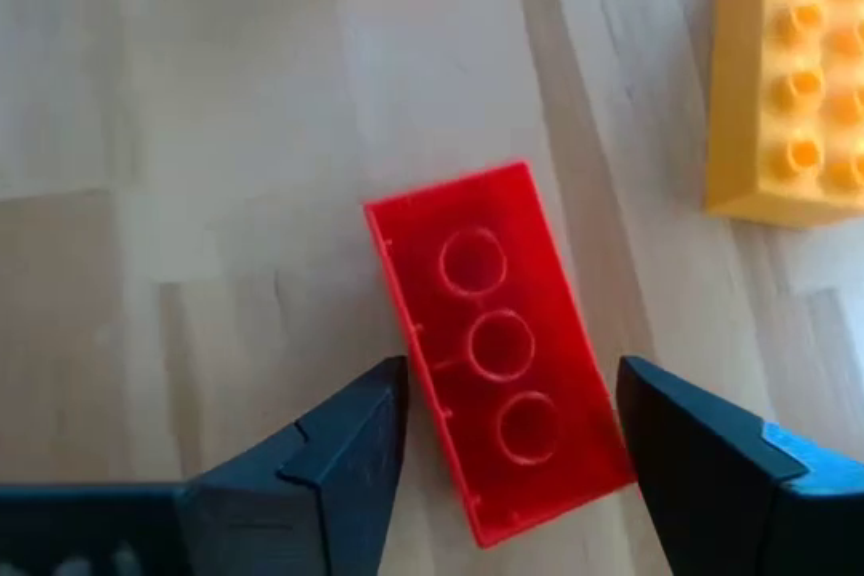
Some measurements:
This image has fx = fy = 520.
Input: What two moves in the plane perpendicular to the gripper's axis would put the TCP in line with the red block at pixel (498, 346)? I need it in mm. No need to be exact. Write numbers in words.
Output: Five millimetres to the left and twelve millimetres up
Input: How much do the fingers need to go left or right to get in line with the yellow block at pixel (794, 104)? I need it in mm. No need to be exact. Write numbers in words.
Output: Sixty-one millimetres to the right
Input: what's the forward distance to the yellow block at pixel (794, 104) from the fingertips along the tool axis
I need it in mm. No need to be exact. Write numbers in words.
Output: Twenty-four millimetres
